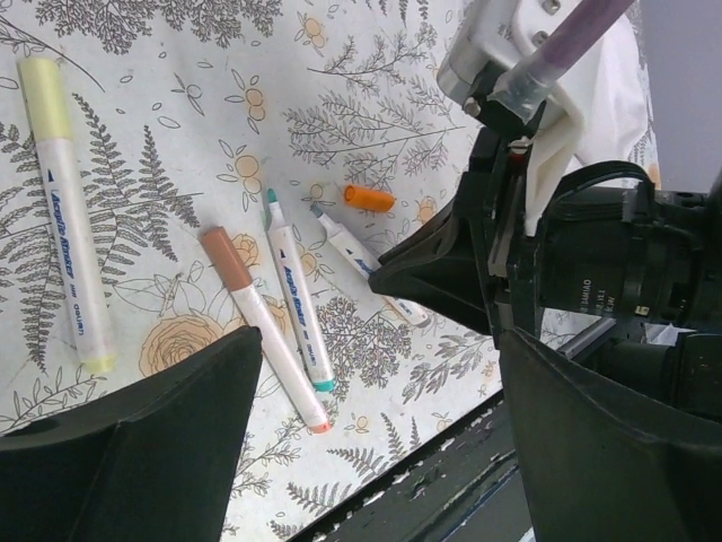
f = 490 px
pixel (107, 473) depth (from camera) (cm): 7.0
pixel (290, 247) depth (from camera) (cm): 25.4
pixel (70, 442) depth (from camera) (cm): 6.6
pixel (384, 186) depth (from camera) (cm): 30.9
